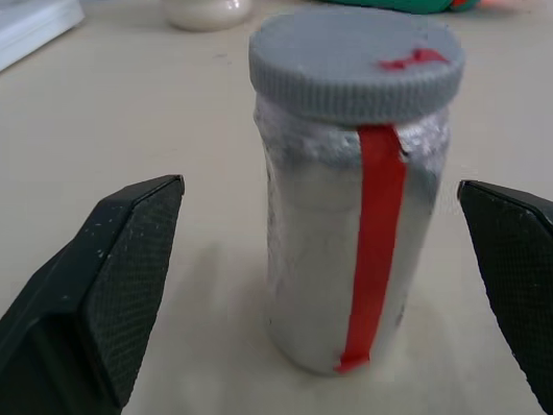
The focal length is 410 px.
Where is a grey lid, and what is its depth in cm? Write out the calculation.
Position in the image: (316, 55)
Edges: (249, 65), (463, 65)
Span in the image = 463 - 249 = 214 px
Real span ≈ 4.2 cm
Distance from the camera = focal length × real span / span in the image = 410 × 4.2 / 214 = 8.0 cm
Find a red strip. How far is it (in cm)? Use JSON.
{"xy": [383, 165], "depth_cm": 7.9}
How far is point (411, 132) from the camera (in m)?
0.079
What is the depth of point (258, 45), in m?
0.085
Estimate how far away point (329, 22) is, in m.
0.094
